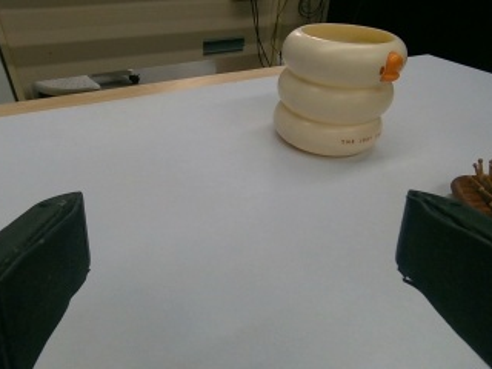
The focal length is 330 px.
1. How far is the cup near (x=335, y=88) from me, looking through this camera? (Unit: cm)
27 cm
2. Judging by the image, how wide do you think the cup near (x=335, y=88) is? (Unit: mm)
98 mm
